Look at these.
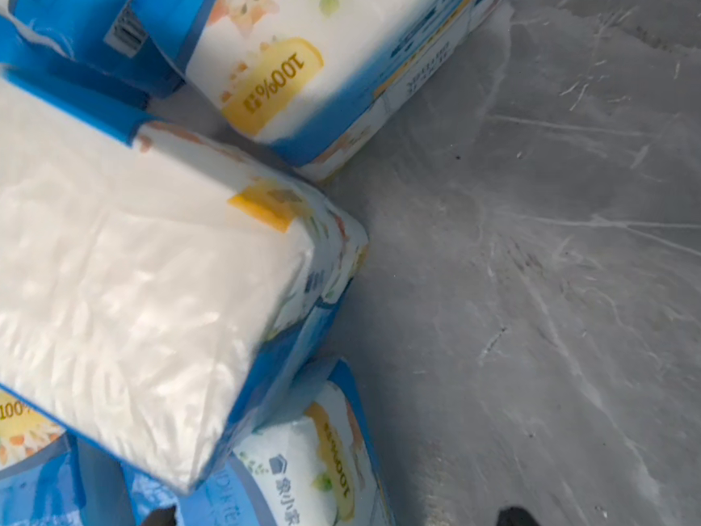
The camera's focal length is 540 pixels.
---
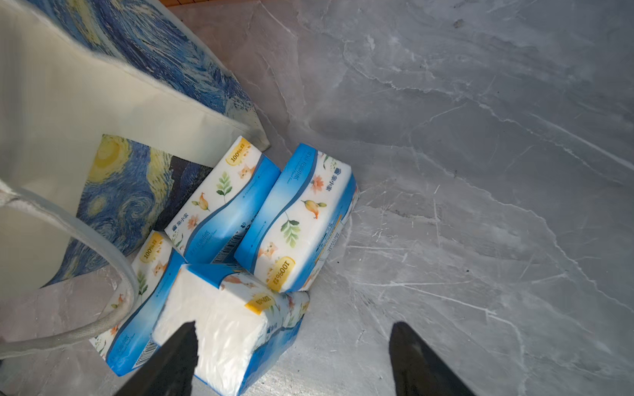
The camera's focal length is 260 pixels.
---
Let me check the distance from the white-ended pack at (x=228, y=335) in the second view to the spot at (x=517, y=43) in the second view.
43.8 cm
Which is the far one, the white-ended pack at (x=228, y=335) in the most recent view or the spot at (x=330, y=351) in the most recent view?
the spot at (x=330, y=351) in the most recent view
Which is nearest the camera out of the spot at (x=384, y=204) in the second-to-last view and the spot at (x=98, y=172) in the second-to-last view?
the spot at (x=98, y=172) in the second-to-last view
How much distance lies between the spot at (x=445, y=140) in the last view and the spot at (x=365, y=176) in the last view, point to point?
10.1 cm
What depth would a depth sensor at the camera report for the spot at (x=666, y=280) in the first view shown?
23.2 cm
